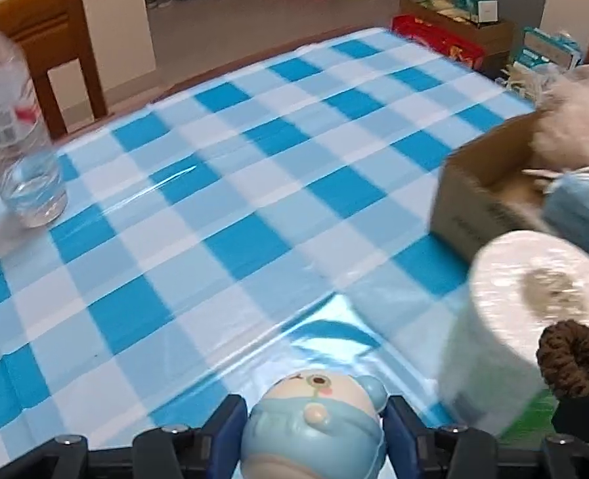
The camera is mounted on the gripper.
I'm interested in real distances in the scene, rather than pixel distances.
The Euclidean distance from point column 312, row 167 to point column 123, row 299 measures 0.221 meters.
Between point column 343, row 384 and point column 232, row 362, the lens is nearest to point column 343, row 384.
Point column 27, row 429 sits 0.295 meters from the camera.
The straight-line distance between point column 334, row 121 and point column 27, row 429 is 0.428 meters.
